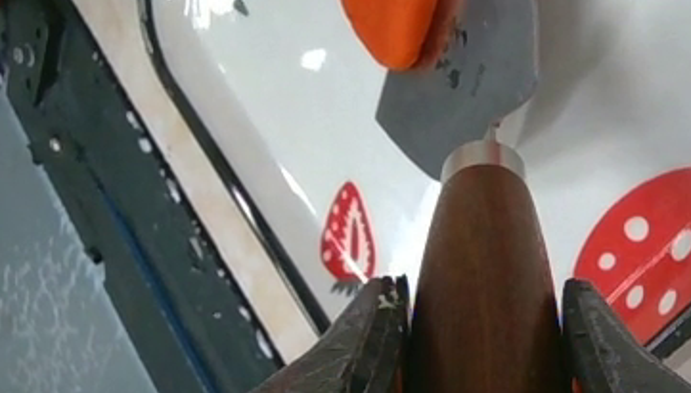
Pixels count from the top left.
Is the surface at (544, 108) farther from the camera than the surface at (291, 48)? Yes or no?
No.
Checking: how far is the surface at (167, 135) from my camera right now? Measure in cm.
~43.2 cm.
Given 60 cm, is the surface at (238, 64) nearer the camera than that? Yes or no?
Yes.
